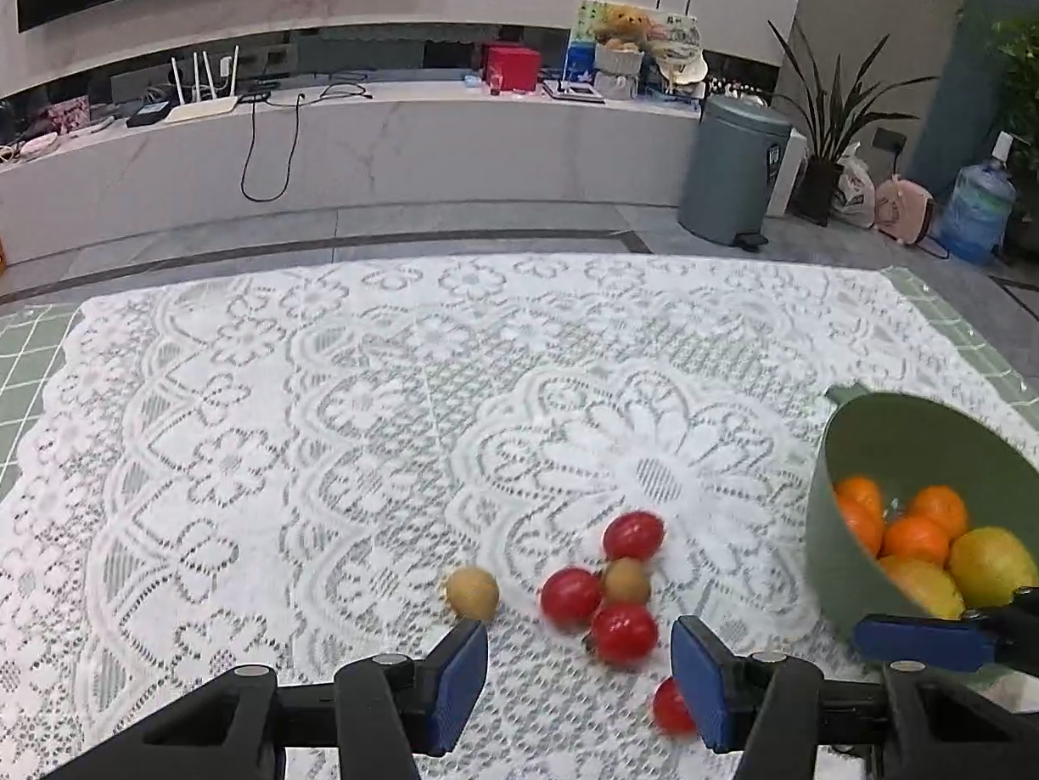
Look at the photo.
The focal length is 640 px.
> Which is at less depth: the green bowl at pixel [897, 440] or the red cherry tomato at pixel [638, 532]?
(A) the green bowl
(B) the red cherry tomato
(B) the red cherry tomato
> Guess how far the red fruit at pixel [624, 632] is from the lens.
(A) 54 cm
(B) 16 cm
(C) 29 cm
(C) 29 cm
> Across, is the red fruit at pixel [624, 632] bigger than 5 cm?
(A) Yes
(B) No
(B) No
> Range to the grey bin at pixel [742, 141]?
(A) 456 cm
(B) 146 cm
(C) 214 cm
(D) 312 cm
(B) 146 cm
